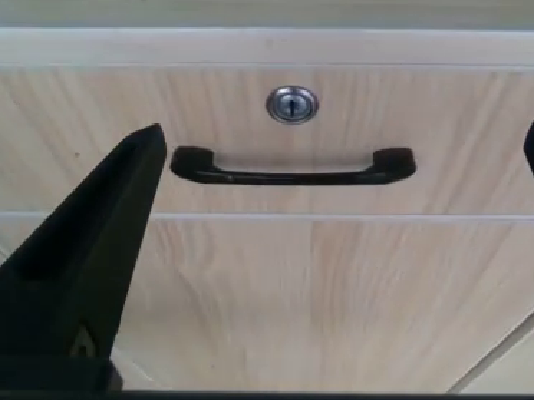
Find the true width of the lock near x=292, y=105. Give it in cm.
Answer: about 2.5 centimetres
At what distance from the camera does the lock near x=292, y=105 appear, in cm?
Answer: about 22.9 centimetres
